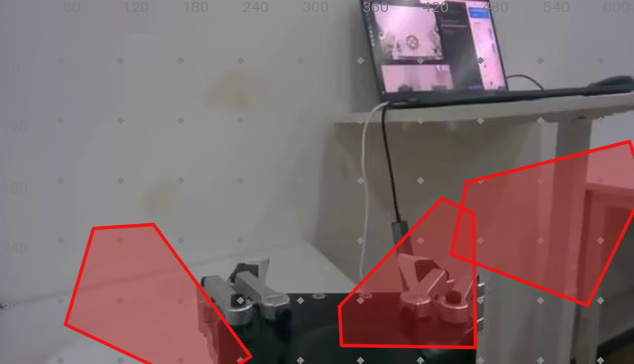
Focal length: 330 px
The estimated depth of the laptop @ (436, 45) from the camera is 70 centimeters.
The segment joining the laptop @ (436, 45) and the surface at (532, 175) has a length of 53 centimeters.
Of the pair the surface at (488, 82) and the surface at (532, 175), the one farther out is the surface at (532, 175).
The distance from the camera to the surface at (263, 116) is 64 centimeters.
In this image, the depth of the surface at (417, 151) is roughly 78 centimeters.
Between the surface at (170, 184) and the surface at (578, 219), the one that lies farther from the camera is the surface at (578, 219).
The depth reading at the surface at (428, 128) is 78 centimeters.
